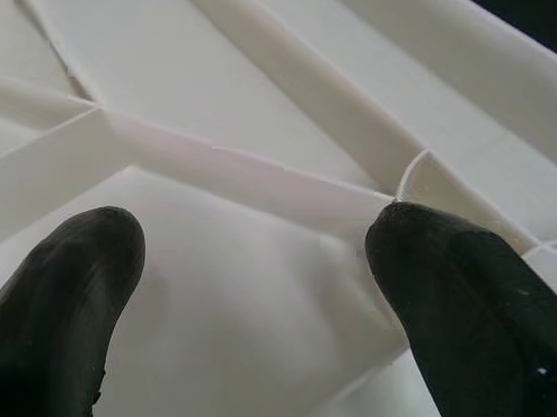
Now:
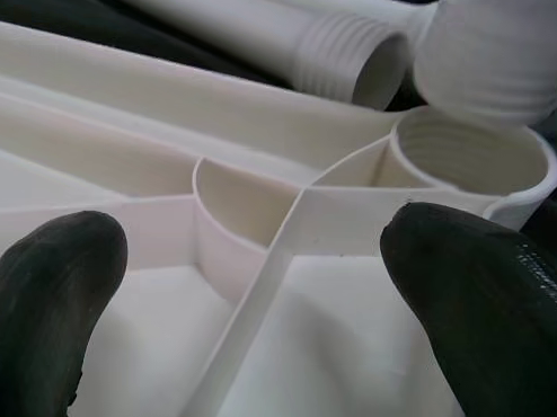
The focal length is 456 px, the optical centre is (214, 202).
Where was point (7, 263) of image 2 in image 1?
on the gripper
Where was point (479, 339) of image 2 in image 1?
on the gripper
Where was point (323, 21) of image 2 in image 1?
out of view
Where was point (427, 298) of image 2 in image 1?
on the gripper
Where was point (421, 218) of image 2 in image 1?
on the gripper
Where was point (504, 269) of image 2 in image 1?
on the gripper
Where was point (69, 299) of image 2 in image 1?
on the gripper
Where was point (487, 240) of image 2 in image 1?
on the gripper
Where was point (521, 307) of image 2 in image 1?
on the gripper
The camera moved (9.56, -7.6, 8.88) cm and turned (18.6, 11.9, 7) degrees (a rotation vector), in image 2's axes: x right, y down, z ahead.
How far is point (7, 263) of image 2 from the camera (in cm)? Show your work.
In image 1: it moves with the camera, so can't triangulate
Depth by eye ≈ 7.1 cm
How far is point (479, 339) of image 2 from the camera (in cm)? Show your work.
In image 1: it moves with the camera, so can't triangulate
Depth by eye ≈ 6.7 cm
